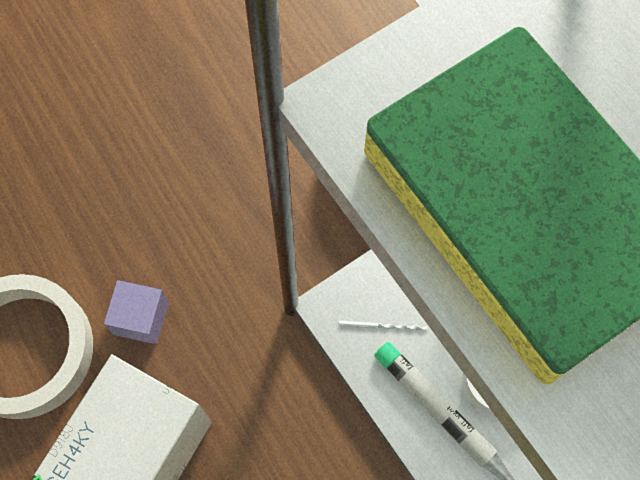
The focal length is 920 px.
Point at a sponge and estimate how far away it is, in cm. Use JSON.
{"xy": [521, 198], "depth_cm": 31.9}
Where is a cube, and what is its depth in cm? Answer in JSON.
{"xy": [136, 312], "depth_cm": 62.9}
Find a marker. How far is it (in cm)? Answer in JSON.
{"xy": [441, 410], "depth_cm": 60.8}
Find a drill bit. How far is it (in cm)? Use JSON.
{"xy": [379, 325], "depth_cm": 63.9}
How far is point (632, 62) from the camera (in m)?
0.366
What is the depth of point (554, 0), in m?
0.375
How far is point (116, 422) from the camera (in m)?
0.559
